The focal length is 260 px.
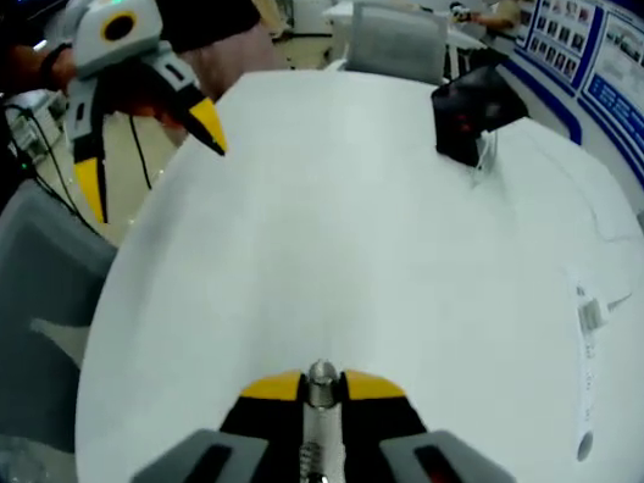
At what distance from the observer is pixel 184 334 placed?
19.1 centimetres

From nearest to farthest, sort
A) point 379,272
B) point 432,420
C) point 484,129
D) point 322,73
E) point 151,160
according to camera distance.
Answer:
point 432,420 < point 379,272 < point 484,129 < point 322,73 < point 151,160

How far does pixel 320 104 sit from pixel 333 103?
0.023 m

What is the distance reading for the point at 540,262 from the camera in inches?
8.95

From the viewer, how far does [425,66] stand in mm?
904

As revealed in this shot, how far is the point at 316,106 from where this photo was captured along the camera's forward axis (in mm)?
383

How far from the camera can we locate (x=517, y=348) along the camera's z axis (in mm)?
178

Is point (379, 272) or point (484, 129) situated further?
point (484, 129)

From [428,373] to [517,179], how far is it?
0.325 metres

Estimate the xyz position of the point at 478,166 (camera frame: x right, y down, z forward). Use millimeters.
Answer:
(222, -109, 305)

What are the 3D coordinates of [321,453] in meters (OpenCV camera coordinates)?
(-0.001, 0.157, 0.143)

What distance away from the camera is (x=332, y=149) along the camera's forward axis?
1.042 ft

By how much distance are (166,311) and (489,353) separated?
30.0 centimetres

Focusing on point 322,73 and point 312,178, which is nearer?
point 312,178

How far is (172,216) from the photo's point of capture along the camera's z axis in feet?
0.856

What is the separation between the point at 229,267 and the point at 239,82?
1.485 ft

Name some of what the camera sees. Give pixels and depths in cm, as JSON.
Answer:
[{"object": "spring", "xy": [314, 449], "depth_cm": 14.4}]

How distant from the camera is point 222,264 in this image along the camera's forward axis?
0.229 m
